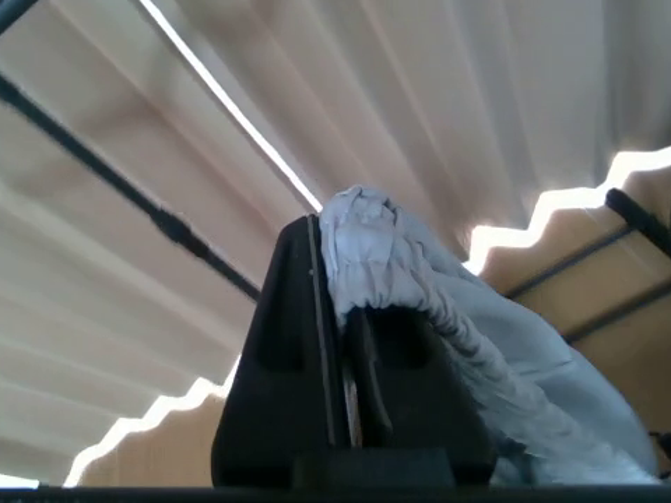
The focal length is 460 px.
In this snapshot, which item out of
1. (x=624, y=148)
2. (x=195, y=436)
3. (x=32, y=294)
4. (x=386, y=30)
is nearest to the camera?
(x=386, y=30)

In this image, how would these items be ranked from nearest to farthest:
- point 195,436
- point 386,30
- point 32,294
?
point 386,30, point 32,294, point 195,436

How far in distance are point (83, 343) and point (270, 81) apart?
2.918 feet

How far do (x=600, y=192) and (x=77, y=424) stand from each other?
1798 millimetres

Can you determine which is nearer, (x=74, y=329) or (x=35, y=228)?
(x=35, y=228)

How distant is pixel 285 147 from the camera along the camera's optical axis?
3.083 ft

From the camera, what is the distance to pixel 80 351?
48.72 inches

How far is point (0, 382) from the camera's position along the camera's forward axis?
4.078ft

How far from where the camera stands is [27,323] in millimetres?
1098

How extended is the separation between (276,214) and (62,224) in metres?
0.47

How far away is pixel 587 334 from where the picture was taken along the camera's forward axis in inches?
45.97

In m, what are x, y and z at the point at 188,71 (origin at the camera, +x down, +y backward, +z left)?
(-0.307, -0.765, 0.250)

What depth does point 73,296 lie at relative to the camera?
3.546ft

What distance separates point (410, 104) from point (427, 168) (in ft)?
0.58

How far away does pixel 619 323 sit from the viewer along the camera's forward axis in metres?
1.15

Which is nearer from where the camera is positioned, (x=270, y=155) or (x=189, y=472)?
(x=270, y=155)

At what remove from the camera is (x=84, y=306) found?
1.12m

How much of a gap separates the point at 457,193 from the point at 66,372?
122.0 cm

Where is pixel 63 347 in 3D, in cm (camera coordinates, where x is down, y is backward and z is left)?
(26.4, -120.7, 74.8)

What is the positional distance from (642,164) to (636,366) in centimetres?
54.1

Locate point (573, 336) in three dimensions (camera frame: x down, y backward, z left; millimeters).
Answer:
(206, -1180, -578)

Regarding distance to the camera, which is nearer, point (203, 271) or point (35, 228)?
point (35, 228)

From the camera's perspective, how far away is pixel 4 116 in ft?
2.41
